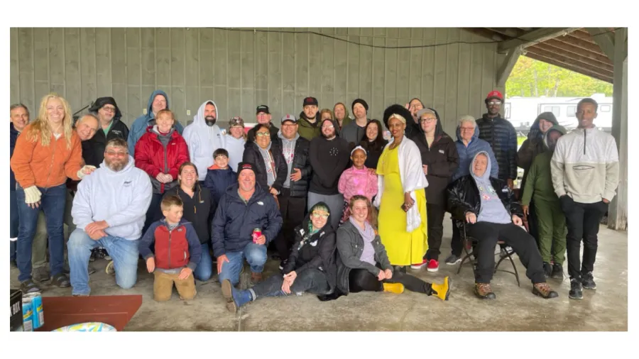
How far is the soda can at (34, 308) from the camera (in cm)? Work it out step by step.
Opposite edges: (31, 292), (41, 327)
True size ~ 17.2 cm
Apparent size = sqrt((41 - 31)**2 + (327 - 292)**2) = 36 px
Focal length ~ 470 px
Depth = focal length * true size / apparent size = 470 * 17.2 / 36 = 224.6 cm
